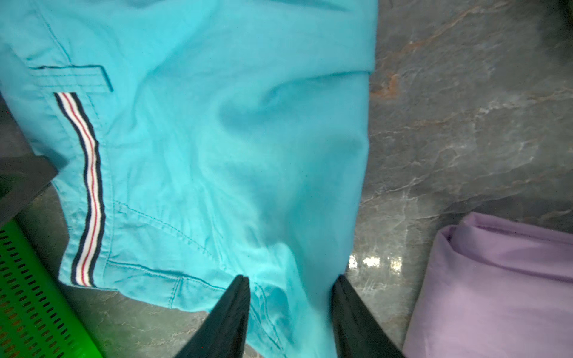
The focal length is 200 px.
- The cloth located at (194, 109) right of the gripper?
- Nope.
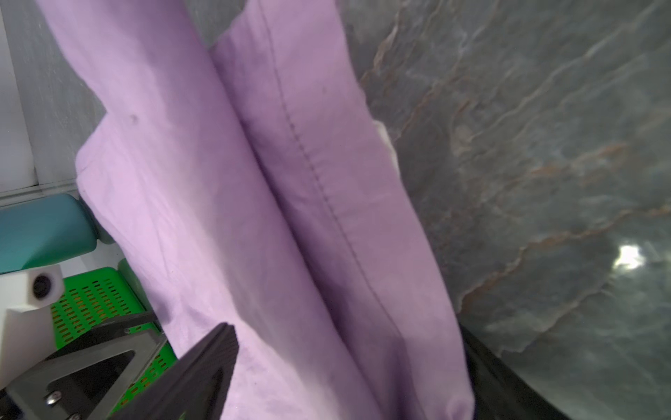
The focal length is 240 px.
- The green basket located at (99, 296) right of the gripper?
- Nope.
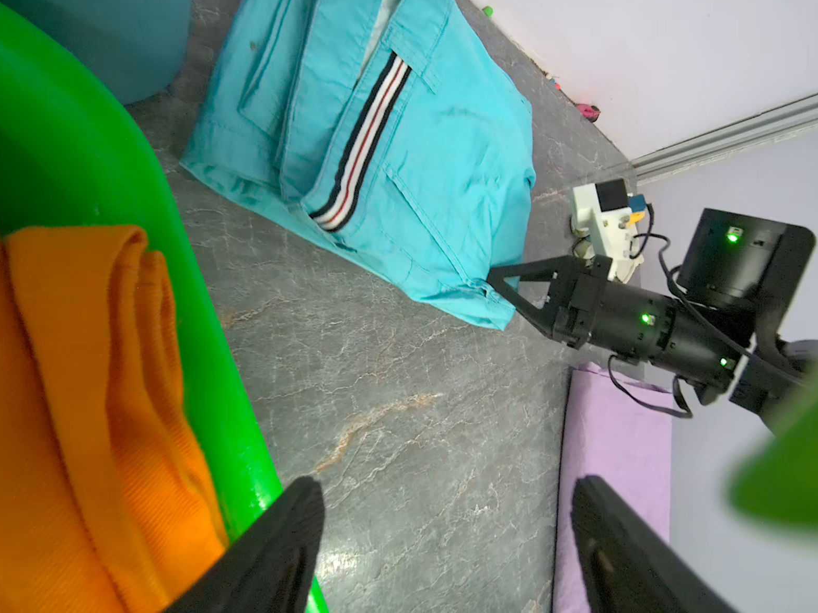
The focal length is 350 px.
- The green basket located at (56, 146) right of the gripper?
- Nope.
